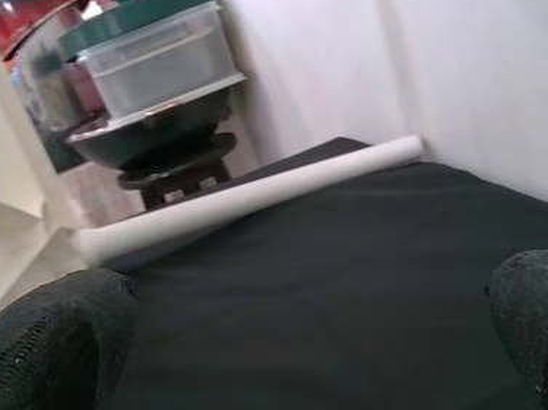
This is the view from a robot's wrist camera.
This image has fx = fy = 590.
Query: I need to know which of pixel (x=463, y=29) and pixel (x=196, y=113) is farther from the camera.
Result: pixel (x=196, y=113)
Query: Measure how far pixel (x=234, y=21) and pixel (x=211, y=92) are from each other. Answer in inches.
Result: 6.8
Query: From the camera's point of view, which is nearer: pixel (x=116, y=321) or pixel (x=211, y=92)?
Result: pixel (x=116, y=321)
Query: How far from the camera would you say pixel (x=88, y=384) is? Answer in inches.
Result: 3.1
Query: Camera distance of pixel (x=234, y=21)? Answer in inches.
Result: 46.4
Query: How much is the distance from pixel (x=246, y=22) to pixel (x=116, y=321)? Answer in inches.
Result: 42.9
Query: Measure how far pixel (x=463, y=29) and pixel (x=196, y=113) are from each other. Answer in inches.
Result: 25.1
